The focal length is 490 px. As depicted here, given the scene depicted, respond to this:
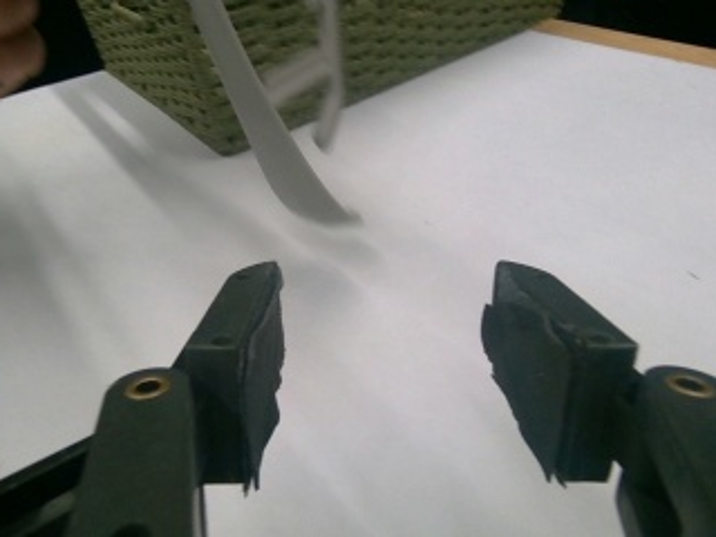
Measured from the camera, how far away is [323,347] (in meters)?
0.20

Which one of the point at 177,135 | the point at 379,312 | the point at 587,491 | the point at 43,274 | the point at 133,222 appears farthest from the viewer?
the point at 177,135

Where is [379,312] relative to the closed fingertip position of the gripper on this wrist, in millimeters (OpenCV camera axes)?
(4, 13, 104)

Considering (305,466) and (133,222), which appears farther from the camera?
(133,222)

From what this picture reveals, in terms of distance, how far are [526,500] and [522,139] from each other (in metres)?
0.23

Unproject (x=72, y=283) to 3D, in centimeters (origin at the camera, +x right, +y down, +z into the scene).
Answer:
(-14.7, 0.7, 24.5)

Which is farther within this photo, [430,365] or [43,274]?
[43,274]

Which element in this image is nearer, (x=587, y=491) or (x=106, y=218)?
(x=587, y=491)

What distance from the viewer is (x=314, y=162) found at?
0.32 m

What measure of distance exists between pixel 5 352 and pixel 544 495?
22.8cm

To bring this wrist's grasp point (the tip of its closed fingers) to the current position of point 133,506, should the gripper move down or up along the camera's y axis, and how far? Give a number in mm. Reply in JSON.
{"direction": "down", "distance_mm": 18}

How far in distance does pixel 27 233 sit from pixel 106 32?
0.22 m

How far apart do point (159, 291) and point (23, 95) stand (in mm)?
349

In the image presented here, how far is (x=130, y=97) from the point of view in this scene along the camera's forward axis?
1.372ft

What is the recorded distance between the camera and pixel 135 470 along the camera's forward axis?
0.175 feet

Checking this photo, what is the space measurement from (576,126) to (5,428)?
1.151 feet

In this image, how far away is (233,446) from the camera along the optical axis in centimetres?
7.3

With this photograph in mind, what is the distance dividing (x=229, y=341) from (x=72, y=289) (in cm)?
21.0

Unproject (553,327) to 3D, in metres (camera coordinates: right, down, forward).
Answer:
(0.031, 0.009, 0.078)

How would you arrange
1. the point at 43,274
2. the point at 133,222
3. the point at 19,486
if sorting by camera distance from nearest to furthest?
the point at 19,486, the point at 43,274, the point at 133,222

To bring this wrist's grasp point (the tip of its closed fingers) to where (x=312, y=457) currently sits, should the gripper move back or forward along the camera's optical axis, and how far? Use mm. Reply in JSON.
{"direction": "forward", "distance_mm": 56}

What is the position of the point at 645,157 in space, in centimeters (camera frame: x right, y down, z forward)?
(17.0, -6.6, 29.1)

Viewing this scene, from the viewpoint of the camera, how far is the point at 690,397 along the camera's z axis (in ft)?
0.21

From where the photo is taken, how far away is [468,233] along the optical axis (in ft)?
0.82

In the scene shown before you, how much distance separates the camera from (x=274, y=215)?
275mm

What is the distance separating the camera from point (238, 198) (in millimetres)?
292

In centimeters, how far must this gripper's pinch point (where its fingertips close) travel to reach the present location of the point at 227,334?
4.7
